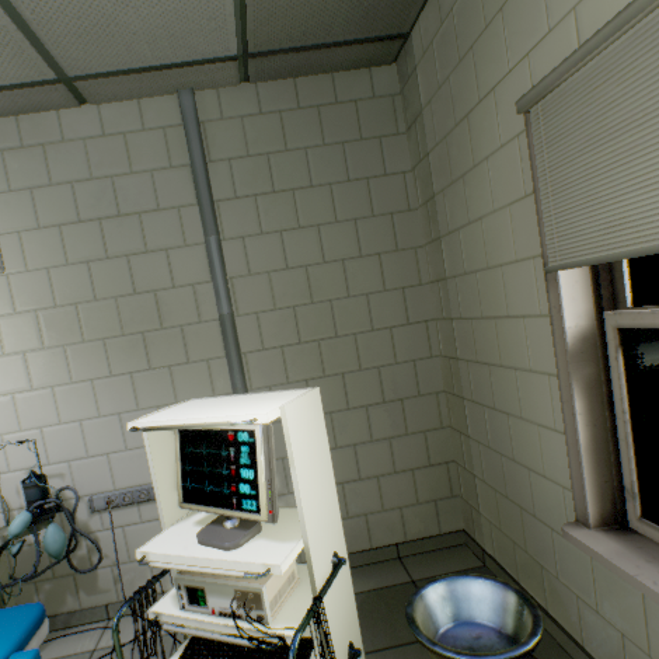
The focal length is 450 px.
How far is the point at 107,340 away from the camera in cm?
280

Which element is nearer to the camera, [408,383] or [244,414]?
[244,414]

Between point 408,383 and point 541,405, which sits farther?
point 408,383

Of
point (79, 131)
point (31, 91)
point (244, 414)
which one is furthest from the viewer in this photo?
point (79, 131)

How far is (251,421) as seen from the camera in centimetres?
126

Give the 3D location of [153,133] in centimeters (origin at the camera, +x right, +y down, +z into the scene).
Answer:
(-113, -123, 284)

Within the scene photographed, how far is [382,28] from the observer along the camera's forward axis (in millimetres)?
2658

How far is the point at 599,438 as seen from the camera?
72.1 inches

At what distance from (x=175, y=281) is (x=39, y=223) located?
91 centimetres

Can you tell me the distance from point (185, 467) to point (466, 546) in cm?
242

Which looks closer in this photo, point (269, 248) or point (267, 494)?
point (267, 494)

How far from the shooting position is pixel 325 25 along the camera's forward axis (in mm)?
2517

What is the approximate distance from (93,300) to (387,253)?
1.95 meters

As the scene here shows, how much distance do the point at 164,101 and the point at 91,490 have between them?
2548 mm

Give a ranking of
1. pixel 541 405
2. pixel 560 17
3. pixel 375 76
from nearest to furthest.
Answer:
pixel 560 17 → pixel 541 405 → pixel 375 76

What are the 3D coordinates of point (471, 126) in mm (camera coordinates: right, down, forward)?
(675, -972, 2290)

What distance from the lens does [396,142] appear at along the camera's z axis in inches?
122

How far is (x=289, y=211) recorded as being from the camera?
298 centimetres

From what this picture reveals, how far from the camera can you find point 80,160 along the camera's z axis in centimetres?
277

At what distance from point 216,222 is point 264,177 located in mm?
433

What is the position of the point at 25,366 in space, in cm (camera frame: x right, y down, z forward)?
(-195, 24, 272)

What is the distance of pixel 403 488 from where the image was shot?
3.12 m

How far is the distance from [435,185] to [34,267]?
2.53 metres
